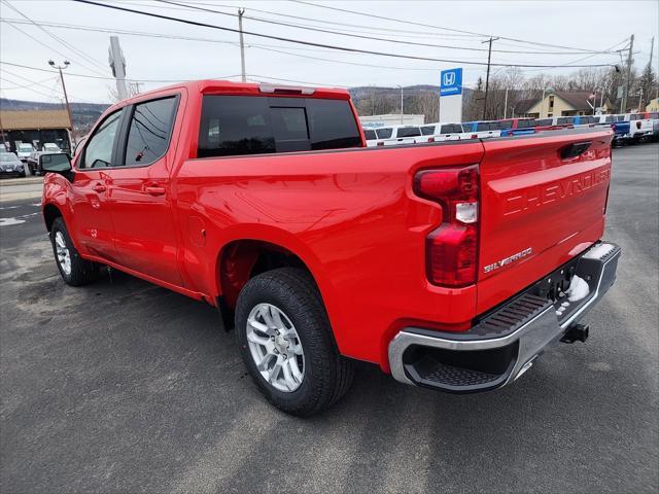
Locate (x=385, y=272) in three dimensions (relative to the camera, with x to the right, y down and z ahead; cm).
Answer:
(25, 11, 205)

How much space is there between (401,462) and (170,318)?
2.83 m

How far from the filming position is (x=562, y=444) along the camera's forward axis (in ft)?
8.00

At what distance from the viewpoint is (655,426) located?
8.33 feet

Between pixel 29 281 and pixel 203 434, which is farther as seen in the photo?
pixel 29 281

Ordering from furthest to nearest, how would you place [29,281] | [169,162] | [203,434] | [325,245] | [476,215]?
[29,281], [169,162], [203,434], [325,245], [476,215]

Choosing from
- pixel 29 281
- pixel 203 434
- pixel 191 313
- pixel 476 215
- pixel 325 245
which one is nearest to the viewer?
pixel 476 215

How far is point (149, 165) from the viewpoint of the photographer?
341 centimetres

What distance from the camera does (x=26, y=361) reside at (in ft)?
12.0

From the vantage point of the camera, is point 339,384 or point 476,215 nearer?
point 476,215

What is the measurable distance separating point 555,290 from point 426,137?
1717 cm

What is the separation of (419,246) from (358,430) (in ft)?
4.24

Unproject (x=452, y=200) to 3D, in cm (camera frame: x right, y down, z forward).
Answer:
(49, -19, 186)

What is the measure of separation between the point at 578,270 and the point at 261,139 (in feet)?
7.78

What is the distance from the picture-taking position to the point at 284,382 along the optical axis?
2775mm

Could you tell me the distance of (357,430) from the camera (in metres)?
2.65

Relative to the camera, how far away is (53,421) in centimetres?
286

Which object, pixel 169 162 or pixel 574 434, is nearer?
pixel 574 434

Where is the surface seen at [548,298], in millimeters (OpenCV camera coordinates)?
(1215, 289, 2600)

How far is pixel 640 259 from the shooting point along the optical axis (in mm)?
5594

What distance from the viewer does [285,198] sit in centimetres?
240

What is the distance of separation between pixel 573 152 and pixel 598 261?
766 mm

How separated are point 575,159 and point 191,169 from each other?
2279mm
